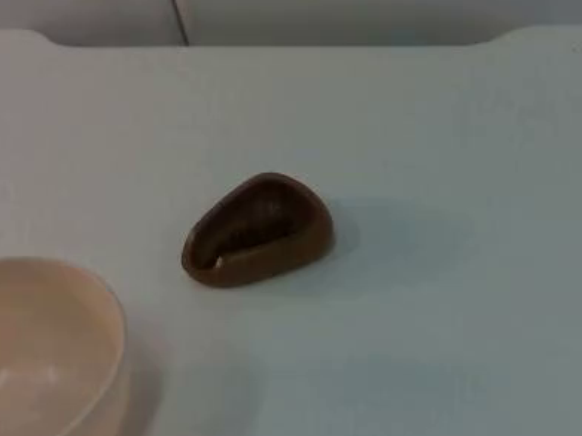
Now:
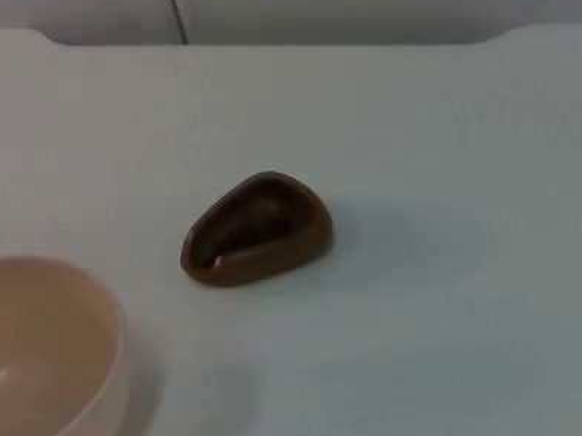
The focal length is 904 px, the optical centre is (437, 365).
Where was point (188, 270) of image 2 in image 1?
[189, 270]
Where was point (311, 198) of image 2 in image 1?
[312, 199]
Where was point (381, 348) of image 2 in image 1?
[382, 349]
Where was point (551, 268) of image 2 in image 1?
[552, 268]
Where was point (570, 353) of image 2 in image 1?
[571, 353]
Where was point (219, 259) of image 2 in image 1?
[220, 260]
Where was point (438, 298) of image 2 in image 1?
[439, 298]
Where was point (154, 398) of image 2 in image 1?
[155, 398]
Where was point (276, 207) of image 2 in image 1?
[276, 208]
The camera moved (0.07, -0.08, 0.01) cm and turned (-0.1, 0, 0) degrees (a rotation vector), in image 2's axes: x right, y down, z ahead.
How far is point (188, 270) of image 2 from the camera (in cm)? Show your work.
In image 1: (189, 270)
Lens distortion: small
Corrected for the turn = (189, 270) rotated by (0.1, 0, 0) degrees = (189, 268)
Parallax in y = 268 - 270 = -2 px, too small to triangulate
Depth ~ 54.1 cm
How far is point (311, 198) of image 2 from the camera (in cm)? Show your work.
In image 1: (312, 199)
Lens distortion: small
Corrected for the turn = (312, 199) rotated by (0.1, 0, 0) degrees = (312, 197)
Parallax in x = 312 - 311 = 1 px, too small to triangulate
Depth ~ 56.0 cm
